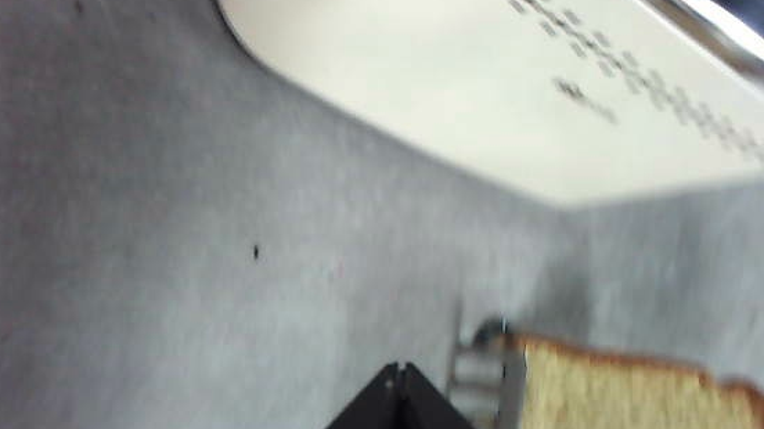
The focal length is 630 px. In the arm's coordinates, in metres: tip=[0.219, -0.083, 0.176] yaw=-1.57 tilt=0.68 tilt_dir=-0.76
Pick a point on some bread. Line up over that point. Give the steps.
Bread: at (617, 428)
Going straight down, the gripper lands at: (216, 358)
Offset right in the picture ~ 0.180 m
Offset up in the picture ~ -0.036 m
Picture right, in the arm's axes = (cos(yaw), sin(yaw)) = (cos(-1.57), sin(-1.57)) = (0.001, -1.000)
Picture up, in the arm's axes = (-sin(yaw), cos(yaw)) = (1.000, 0.001)
Move = offset right * picture right + offset up * picture up = 0.180 * (0.001, -1.000) + (-0.036) * (1.000, 0.001) = (-0.036, -0.180) m
Goal = tip + move = (0.219, -0.083) + (-0.036, -0.180) = (0.183, -0.263) m
Distance to move = sqrt((-0.036)**2 + (-0.180)**2) = 0.184 m
Already lined up (within 0.02 m)? 0.184 >= 0.02, so no
